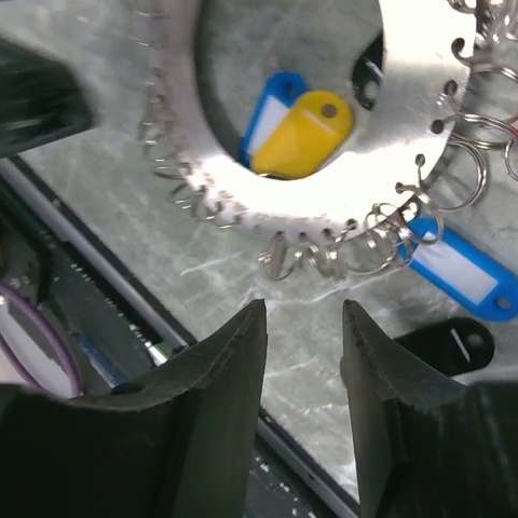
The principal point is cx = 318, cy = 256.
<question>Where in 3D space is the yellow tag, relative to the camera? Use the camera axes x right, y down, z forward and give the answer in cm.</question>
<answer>(0.0, -4.9, 15.4)</answer>
